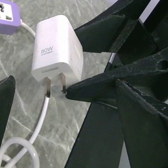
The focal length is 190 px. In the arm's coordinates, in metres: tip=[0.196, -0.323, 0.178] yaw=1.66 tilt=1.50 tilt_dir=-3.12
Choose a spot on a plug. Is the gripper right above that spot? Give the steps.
Plug: at (58, 49)
Spot straight below the gripper: (64, 82)
Gap right in the picture ~ -0.017 m
Gap up in the picture ~ 0.016 m
Picture right, in the arm's axes = (cos(yaw), sin(yaw)) = (cos(1.66), sin(1.66)) = (-0.089, 0.996)
Picture up, in the arm's axes = (-sin(yaw), cos(yaw)) = (-0.996, -0.089)
Move = gap right * picture right + gap up * picture up = -0.017 * (-0.089, 0.996) + 0.016 * (-0.996, -0.089) = (-0.014, -0.018) m
New position = tip + move = (0.196, -0.323) + (-0.014, -0.018) = (0.182, -0.341) m
Distance to move = sqrt((-0.014)**2 + (-0.018)**2) = 0.023 m
Lined up (within 0.02 m)? 0.023 >= 0.02, so no
